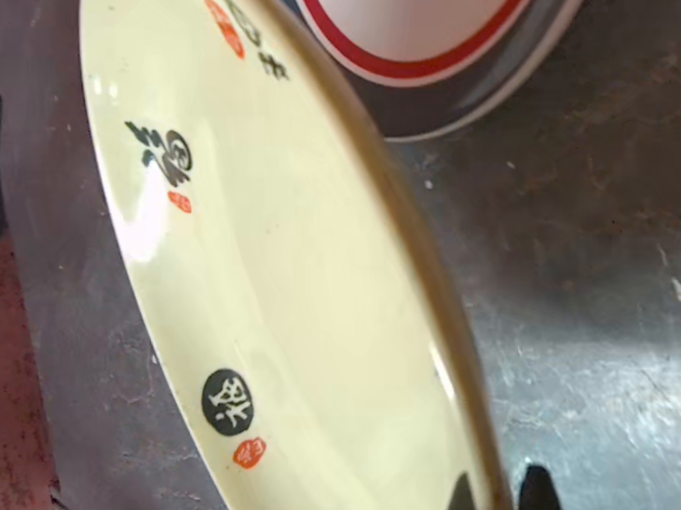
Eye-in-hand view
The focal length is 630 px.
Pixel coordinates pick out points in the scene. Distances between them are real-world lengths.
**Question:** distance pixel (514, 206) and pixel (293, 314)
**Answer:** approximately 7.5 cm

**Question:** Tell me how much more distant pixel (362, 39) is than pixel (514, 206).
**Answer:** approximately 2.9 cm

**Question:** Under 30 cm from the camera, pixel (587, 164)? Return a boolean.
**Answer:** true

